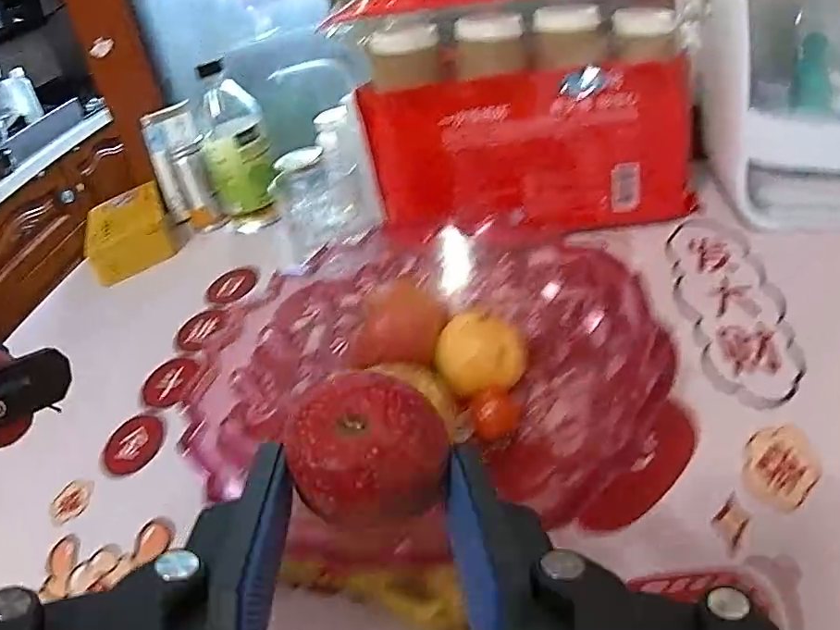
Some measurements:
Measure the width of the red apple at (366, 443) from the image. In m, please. 0.033 meters
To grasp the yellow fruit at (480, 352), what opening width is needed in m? 0.054 meters
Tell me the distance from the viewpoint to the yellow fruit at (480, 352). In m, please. 0.323 meters
